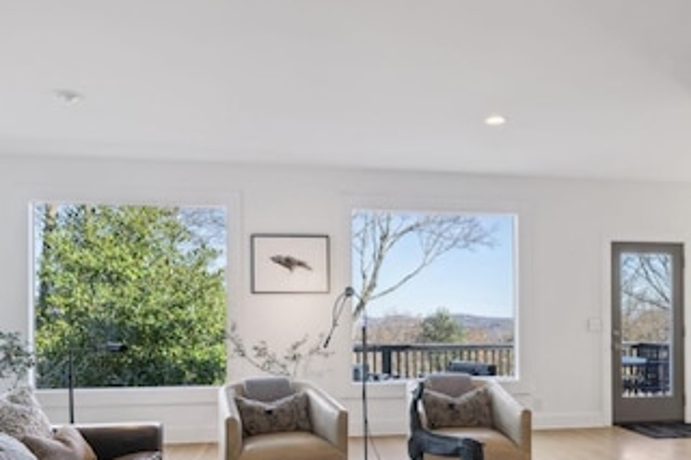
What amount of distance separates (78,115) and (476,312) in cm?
410

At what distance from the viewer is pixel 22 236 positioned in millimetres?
5368

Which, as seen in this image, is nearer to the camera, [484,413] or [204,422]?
[484,413]

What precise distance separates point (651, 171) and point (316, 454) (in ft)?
14.6

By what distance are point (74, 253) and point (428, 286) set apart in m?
3.46

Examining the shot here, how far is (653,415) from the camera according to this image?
18.9 ft

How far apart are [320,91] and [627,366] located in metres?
4.39

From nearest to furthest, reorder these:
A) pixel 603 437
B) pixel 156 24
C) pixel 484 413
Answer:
pixel 156 24 → pixel 484 413 → pixel 603 437

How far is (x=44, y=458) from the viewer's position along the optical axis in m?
2.77

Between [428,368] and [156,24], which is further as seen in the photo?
[428,368]

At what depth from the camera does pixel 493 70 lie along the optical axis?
11.3 feet

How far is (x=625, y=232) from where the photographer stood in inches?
237

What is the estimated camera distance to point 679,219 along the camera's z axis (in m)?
6.10

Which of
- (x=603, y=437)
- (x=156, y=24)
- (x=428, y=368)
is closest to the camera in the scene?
(x=156, y=24)

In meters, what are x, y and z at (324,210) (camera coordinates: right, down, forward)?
(-0.17, -0.15, 5.65)

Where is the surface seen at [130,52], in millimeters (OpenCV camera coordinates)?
(-1121, -903, 3333)

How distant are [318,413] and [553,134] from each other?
2.81m

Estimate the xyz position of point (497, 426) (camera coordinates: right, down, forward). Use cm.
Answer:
(105, 135, 375)

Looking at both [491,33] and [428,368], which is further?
[428,368]

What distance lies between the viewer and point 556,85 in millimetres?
3649

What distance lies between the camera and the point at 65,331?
5378 millimetres

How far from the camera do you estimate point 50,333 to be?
5.35 m

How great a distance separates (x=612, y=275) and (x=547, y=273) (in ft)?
2.42
